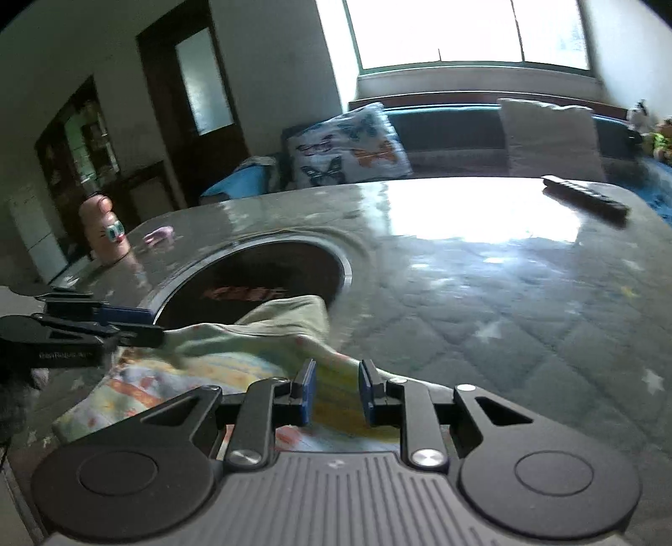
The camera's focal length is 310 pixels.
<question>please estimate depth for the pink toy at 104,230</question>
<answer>I'd say 0.52 m.</answer>
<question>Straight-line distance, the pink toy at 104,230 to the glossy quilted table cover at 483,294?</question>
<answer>Roughly 0.69 m.</answer>
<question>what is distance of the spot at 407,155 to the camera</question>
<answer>Around 1.69 m.</answer>
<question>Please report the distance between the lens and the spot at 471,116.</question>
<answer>It's 1.46 m away.</answer>
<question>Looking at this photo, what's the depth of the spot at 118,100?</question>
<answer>Estimated at 2.07 m.</answer>
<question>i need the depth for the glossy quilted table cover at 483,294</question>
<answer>The camera is 0.25 m from the glossy quilted table cover at 483,294.</answer>
